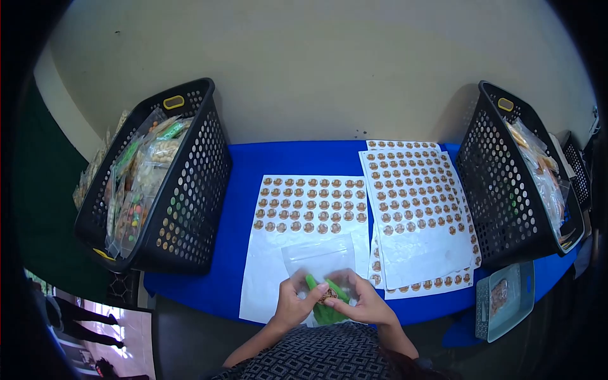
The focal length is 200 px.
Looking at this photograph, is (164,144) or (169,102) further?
(169,102)

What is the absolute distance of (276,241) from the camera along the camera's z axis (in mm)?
542

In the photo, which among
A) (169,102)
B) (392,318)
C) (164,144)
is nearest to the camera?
(392,318)

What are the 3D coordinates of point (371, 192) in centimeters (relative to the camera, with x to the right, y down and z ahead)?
(19.9, 2.6, 59.3)

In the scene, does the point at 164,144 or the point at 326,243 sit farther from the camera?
the point at 164,144

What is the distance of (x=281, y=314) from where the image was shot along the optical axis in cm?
24.3

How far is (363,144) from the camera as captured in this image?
2.319 ft

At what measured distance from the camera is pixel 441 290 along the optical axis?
40.8 centimetres

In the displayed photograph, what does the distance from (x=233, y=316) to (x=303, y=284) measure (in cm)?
34.4

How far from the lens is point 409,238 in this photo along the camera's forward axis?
50.0cm

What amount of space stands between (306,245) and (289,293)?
0.08 meters

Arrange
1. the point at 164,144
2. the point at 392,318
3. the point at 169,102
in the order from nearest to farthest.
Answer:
the point at 392,318 < the point at 164,144 < the point at 169,102

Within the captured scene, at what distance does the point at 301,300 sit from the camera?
0.796ft

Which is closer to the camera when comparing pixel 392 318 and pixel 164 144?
pixel 392 318

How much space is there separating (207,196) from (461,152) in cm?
84.5

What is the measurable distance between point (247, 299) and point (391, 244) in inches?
17.04

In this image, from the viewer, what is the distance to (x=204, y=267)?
461mm

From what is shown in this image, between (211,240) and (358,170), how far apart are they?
1.707ft

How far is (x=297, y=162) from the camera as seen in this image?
0.70 metres

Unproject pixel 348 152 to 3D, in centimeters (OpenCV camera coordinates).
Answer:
(14.5, -11.6, 69.5)

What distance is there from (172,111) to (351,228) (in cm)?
72.7

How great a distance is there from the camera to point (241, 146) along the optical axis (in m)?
0.75

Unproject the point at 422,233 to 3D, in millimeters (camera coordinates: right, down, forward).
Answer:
(342, 149, 503)
